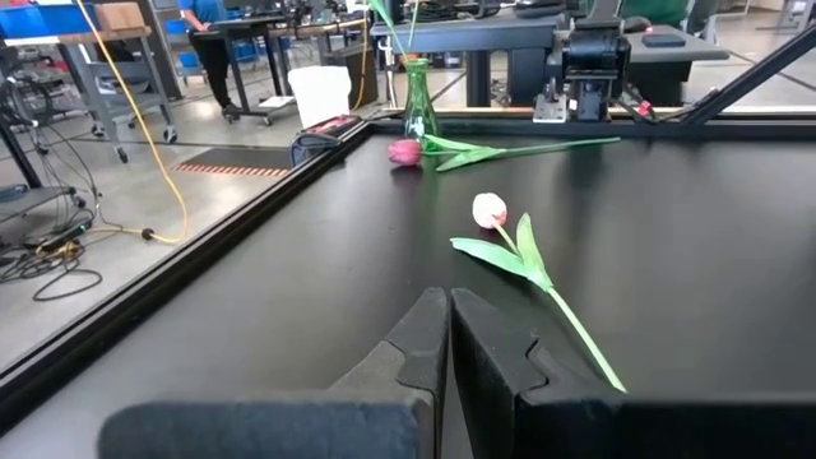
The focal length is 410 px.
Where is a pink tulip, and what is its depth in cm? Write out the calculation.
Position in the image: (488, 204)
Endpoints: (472, 211), (506, 211)
Apparent size = 506 − 472 = 34 px
True size ≈ 3.4 cm
Distance = focal length × true size / apparent size = 410 × 3.4 / 34 = 41.0 cm
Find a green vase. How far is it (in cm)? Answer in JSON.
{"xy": [421, 116], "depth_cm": 60.8}
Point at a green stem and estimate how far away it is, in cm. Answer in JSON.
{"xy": [551, 292], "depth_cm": 30.4}
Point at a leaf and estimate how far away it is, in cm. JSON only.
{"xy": [480, 249], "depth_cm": 36.5}
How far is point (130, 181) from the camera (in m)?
3.037
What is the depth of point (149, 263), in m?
2.008
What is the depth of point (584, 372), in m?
0.251
